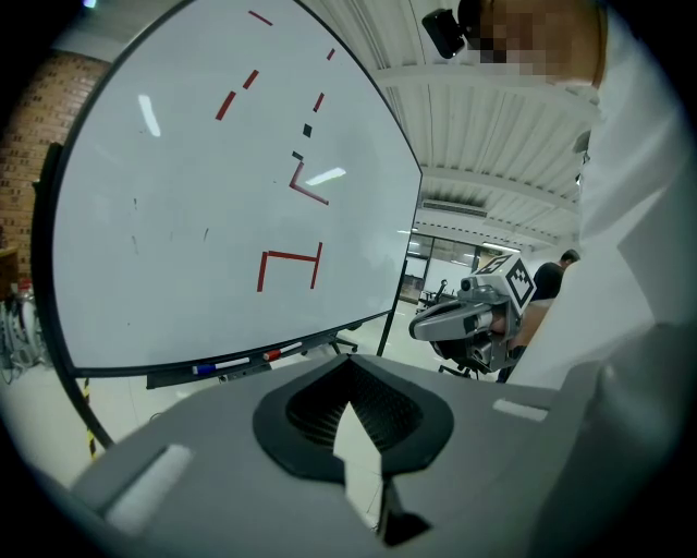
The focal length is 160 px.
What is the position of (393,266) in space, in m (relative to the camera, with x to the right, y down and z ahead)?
(0.227, -0.055, 0.821)

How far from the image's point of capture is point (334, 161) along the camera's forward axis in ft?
1.21

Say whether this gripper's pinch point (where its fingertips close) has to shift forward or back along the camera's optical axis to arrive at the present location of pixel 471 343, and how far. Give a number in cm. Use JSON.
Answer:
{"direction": "forward", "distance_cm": 9.9}

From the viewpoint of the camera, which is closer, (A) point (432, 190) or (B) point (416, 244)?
(A) point (432, 190)

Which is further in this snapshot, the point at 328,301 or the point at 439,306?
the point at 328,301

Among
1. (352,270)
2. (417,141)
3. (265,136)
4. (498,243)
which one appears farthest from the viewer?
(498,243)

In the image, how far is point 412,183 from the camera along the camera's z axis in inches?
31.02

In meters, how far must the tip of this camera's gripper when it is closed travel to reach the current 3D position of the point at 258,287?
0.27

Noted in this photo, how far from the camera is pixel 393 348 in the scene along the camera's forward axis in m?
2.54

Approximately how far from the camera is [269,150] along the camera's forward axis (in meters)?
0.24

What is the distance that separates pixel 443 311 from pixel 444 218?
4214 mm

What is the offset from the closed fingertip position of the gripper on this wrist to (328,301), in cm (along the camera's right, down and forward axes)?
(-7.1, 1.9, 37.6)

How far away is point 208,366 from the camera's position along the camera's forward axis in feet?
0.73

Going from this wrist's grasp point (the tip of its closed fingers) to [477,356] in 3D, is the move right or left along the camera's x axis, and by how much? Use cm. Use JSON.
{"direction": "right", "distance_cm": 18.1}

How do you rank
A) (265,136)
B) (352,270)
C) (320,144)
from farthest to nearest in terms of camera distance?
(352,270) > (320,144) > (265,136)

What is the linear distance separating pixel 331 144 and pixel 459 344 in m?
0.50

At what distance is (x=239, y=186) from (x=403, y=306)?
4205mm

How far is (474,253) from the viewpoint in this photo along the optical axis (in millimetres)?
3871

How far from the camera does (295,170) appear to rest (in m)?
0.30

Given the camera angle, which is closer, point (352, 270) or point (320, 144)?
point (320, 144)

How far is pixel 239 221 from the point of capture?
245 mm

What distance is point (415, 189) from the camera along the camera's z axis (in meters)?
0.84

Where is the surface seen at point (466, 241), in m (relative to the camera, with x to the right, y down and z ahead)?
(3.177, -0.973, 3.852)

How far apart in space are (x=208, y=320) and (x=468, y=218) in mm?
4258

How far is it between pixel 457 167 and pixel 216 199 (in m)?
2.92

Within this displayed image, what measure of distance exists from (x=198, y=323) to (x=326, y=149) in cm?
45.4

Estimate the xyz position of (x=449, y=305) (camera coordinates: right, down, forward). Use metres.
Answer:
(0.154, 0.044, 0.229)
